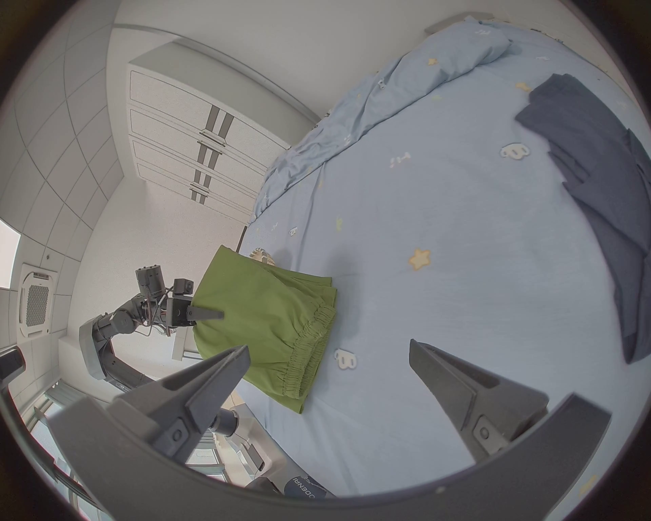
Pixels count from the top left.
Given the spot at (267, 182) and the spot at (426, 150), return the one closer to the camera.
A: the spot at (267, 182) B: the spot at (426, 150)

B

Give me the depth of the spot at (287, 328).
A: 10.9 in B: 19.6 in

A

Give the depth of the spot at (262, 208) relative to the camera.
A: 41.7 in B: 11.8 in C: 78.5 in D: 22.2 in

A

